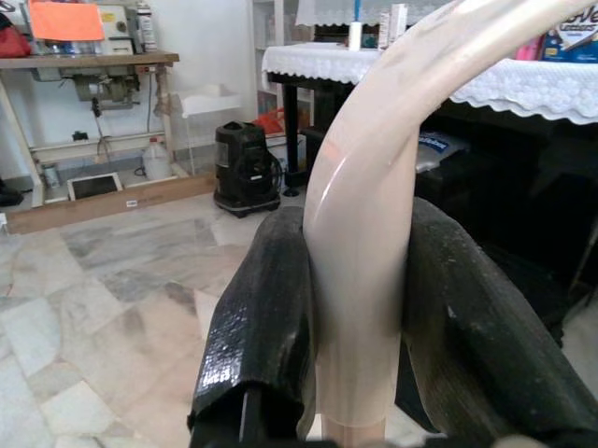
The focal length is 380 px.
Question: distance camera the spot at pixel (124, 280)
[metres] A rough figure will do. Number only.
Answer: 1.34

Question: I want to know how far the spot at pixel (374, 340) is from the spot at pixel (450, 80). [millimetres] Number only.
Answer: 53

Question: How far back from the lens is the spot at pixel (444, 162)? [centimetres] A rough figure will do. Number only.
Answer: 109

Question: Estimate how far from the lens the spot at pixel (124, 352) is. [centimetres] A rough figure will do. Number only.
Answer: 105

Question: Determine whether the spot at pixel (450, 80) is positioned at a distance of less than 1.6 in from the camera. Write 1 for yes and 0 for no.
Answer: 0

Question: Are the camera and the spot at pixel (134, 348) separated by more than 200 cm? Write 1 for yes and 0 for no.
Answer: 0

